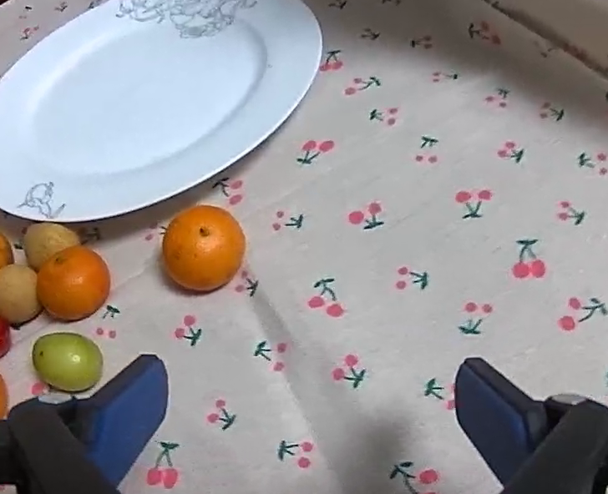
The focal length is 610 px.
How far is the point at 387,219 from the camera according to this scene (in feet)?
0.82

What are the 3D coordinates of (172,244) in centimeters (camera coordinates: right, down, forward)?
(-5.1, -0.1, 23.8)

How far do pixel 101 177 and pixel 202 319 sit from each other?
0.10m

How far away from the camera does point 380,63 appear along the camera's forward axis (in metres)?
0.31

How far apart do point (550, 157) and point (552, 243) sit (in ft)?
0.14

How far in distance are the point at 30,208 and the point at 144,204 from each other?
0.200 feet

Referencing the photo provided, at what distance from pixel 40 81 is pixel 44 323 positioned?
0.558 feet

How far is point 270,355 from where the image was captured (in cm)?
22.6

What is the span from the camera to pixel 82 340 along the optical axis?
229 millimetres

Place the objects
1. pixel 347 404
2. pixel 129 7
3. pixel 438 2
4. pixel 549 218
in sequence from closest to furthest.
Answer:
pixel 347 404 → pixel 549 218 → pixel 438 2 → pixel 129 7

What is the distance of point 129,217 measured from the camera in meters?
0.28

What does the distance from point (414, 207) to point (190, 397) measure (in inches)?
4.56

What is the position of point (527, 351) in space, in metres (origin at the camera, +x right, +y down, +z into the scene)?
(0.076, 0.036, 0.202)

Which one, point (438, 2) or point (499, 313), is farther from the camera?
point (438, 2)

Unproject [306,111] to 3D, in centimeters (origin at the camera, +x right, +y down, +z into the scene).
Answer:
(0.1, -6.5, 29.4)

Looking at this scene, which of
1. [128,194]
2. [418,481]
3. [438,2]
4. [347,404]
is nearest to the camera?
[418,481]

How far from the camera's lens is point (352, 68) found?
0.31 meters

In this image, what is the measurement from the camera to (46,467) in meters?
0.07

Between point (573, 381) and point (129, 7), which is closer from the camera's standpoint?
point (573, 381)

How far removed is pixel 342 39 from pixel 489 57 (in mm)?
85

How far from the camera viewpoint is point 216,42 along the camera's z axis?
0.34m

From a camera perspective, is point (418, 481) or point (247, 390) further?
point (247, 390)

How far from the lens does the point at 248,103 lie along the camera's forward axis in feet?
0.97
